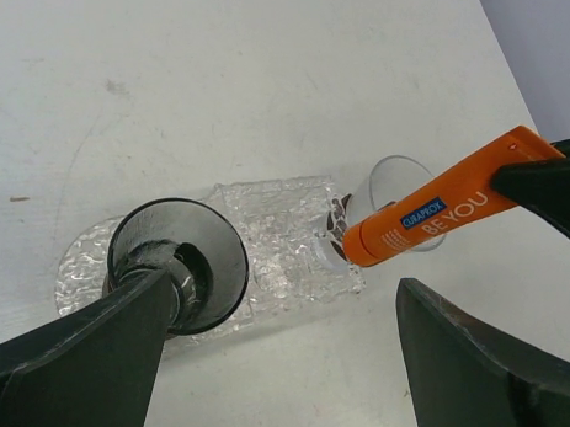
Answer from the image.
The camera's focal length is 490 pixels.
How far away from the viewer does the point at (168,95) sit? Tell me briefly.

In camera coordinates, the point at (168,95) has a depth of 45.0 cm.

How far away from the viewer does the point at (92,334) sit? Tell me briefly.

In camera coordinates, the point at (92,334) has a depth of 9.7 cm.

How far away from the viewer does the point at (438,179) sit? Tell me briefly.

In camera coordinates, the point at (438,179) has a depth of 25.1 cm.

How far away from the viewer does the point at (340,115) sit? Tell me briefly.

In camera coordinates, the point at (340,115) has a depth of 54.5 cm.

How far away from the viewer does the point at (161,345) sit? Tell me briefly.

In camera coordinates, the point at (161,345) has a depth of 14.4 cm.

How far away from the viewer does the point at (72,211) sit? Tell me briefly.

In camera coordinates, the point at (72,211) has a depth of 37.3 cm.

